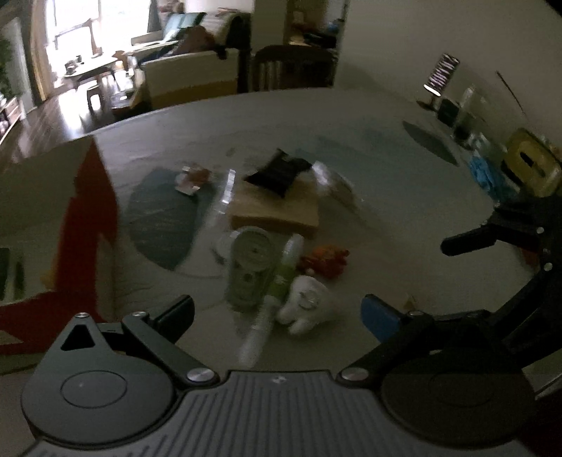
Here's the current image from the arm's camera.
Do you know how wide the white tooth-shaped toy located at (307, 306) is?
4.3 cm
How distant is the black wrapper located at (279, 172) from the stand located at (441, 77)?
75.7 cm
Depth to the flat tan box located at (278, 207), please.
29.3 cm
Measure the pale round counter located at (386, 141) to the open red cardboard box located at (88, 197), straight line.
51.2 cm
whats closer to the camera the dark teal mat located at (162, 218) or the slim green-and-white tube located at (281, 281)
The slim green-and-white tube
